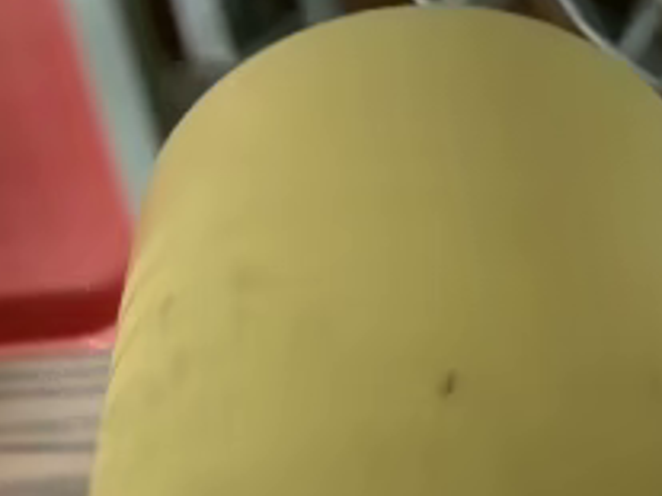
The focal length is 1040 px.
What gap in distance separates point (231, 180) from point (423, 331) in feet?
0.084

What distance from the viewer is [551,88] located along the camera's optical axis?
9.4cm

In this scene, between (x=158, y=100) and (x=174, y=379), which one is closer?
(x=174, y=379)

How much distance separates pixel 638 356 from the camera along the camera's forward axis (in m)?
0.079

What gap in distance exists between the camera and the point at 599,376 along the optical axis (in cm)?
7.7

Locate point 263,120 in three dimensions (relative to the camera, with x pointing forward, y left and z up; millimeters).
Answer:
(96, 6, 12)

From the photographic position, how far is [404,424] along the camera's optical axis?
0.243 ft

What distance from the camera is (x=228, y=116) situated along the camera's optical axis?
0.100 m

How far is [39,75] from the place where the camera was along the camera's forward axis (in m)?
0.299

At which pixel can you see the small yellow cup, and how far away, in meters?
[442,347], 0.077 meters

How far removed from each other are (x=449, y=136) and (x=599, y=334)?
22 mm

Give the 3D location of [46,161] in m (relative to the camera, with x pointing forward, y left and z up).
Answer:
(0.312, 0.081, 0.025)

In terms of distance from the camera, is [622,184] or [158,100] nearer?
[622,184]

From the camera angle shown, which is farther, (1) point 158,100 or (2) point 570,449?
(1) point 158,100

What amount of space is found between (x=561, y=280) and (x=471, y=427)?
1.5 cm

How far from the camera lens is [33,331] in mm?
326

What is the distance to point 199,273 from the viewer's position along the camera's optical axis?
0.294ft

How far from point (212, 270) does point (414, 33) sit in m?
0.029
